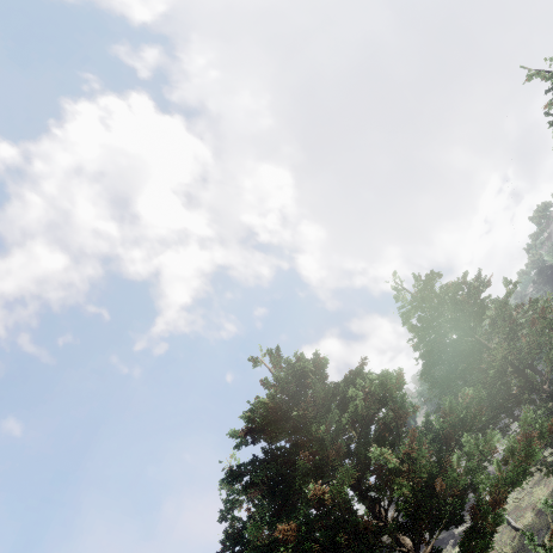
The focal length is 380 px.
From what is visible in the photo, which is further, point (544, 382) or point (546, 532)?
point (546, 532)

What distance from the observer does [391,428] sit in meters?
6.72

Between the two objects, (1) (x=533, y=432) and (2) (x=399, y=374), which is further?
(2) (x=399, y=374)

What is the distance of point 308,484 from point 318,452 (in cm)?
85

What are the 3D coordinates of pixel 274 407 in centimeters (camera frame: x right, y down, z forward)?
(3, 246, 732)

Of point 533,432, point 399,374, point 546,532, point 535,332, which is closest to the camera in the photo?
point 533,432

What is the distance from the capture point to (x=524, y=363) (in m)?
13.5

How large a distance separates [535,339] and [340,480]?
11.3 metres

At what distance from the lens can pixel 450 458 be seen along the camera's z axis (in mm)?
5492

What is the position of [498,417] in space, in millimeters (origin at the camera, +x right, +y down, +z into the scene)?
(9120, 5705, 14804)

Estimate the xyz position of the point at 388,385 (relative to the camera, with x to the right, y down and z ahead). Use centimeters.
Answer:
(209, 196, 680)

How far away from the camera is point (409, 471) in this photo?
18.5 feet

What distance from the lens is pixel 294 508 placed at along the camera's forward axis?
278 inches

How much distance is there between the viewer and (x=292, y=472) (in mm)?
7724

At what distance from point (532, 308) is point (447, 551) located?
31055 millimetres

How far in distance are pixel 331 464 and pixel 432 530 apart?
2.73 m

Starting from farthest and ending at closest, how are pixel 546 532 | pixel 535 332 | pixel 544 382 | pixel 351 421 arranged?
pixel 546 532
pixel 544 382
pixel 535 332
pixel 351 421

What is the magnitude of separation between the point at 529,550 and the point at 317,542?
22.0 m

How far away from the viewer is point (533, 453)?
5.20 meters

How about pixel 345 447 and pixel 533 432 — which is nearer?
pixel 533 432

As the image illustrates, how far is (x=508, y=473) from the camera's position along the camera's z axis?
5.36 m

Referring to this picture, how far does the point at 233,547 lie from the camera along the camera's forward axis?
14.3 meters

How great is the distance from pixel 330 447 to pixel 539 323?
1045 centimetres
